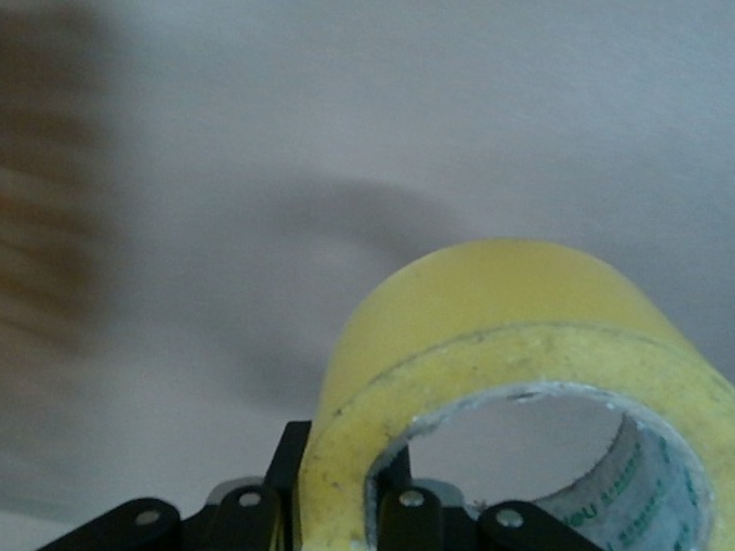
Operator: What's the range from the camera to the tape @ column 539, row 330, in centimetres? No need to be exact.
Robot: 11 cm.
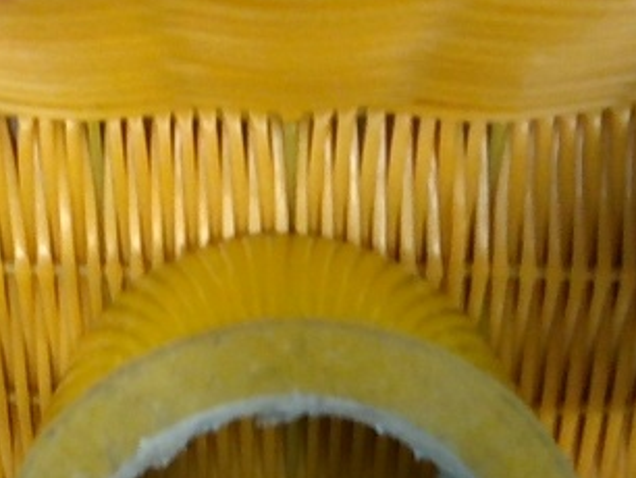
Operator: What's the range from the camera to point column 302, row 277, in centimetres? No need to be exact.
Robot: 15 cm.
